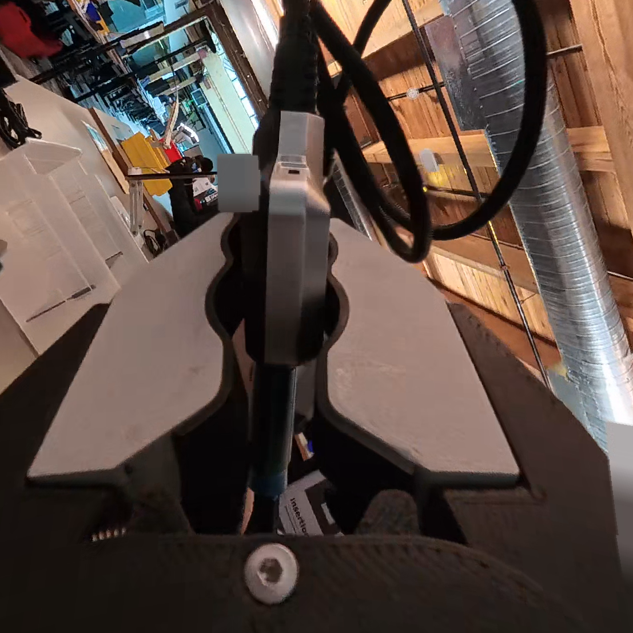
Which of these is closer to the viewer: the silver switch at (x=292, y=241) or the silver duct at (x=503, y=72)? The silver switch, by the look of it.
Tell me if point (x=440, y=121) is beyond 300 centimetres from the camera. Yep
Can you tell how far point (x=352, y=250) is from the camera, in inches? Roughly 4.3 inches from the viewpoint.
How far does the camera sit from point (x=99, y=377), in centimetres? Roughly 7.8 centimetres.
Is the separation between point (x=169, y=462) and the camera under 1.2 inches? Nope
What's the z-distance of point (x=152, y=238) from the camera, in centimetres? The depth is 154.6 centimetres.
